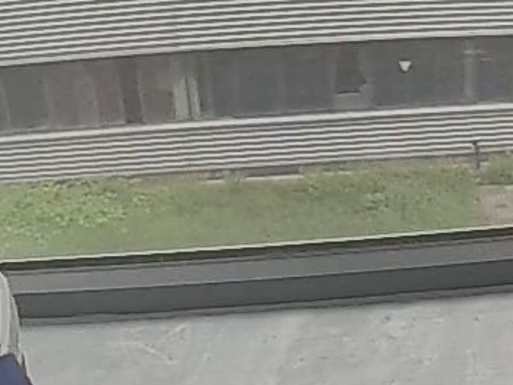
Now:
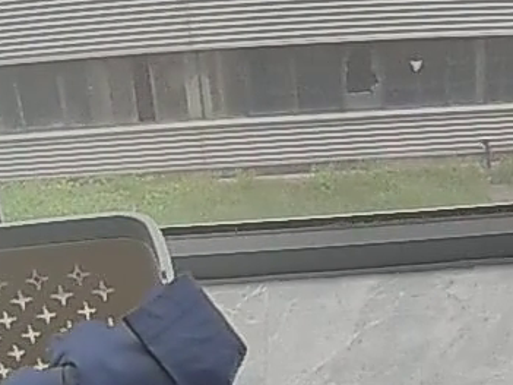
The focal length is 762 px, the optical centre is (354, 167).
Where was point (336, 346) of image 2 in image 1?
out of view
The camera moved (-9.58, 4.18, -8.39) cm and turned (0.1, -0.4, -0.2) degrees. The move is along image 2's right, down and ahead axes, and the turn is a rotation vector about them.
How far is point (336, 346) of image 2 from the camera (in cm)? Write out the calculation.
In image 1: out of view, so can't triangulate
Estimated depth ≈ 105.1 cm
